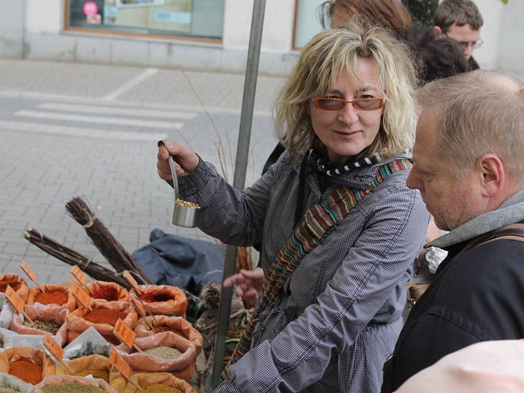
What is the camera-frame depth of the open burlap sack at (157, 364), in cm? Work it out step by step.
Edge pixels: (121, 350), (195, 364)
Real size across the view ≈ 31.2 cm
Apparent size = √((195 − 121)² + (364 − 350)²) = 75 px
Focal length ≈ 750 px
Distance = focal length × real size / apparent size = 750 × 31.2 / 75 = 312.0 cm
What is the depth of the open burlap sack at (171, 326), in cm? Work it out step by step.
Edge pixels: (138, 320), (203, 340)
Real size across the view ≈ 30.6 cm
Apparent size = √((203 − 138)² + (340 − 320)²) = 68 px
Distance = focal length × real size / apparent size = 750 × 30.6 / 68 = 337.5 cm
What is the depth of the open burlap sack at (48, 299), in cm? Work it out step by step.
Edge pixels: (28, 292), (75, 300)
Real size across the view ≈ 23.1 cm
Apparent size = √((75 − 28)² + (300 − 292)²) = 48 px
Distance = focal length × real size / apparent size = 750 × 23.1 / 48 = 360.9 cm
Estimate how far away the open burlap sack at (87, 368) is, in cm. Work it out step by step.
Edge pixels: (61, 362), (119, 374)
Real size across the view ≈ 23.4 cm
Apparent size = √((119 − 61)² + (374 − 362)²) = 59 px
Distance = focal length × real size / apparent size = 750 × 23.4 / 59 = 297.5 cm
